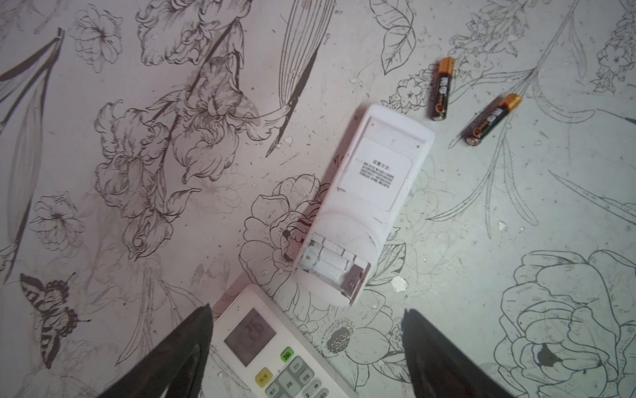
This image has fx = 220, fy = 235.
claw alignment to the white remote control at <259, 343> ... Left: 3.5 cm, down: 9.4 cm.
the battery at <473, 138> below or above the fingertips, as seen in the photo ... Above.
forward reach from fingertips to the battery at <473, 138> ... 10.4 cm.
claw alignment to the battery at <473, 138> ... Right: 12.9 cm, up: 4.8 cm.
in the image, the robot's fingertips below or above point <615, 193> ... Below.
